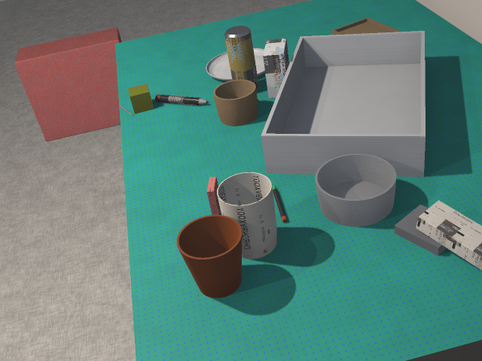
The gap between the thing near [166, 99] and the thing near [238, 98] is 4.7 cm.
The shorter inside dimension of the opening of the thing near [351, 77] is 23.8 cm.
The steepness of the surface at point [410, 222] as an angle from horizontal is 0 deg.
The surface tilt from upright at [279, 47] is 90 deg.
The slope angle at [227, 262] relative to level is 81 deg.
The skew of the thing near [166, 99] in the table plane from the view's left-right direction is 24 deg.
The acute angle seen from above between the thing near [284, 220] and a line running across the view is 82 deg.
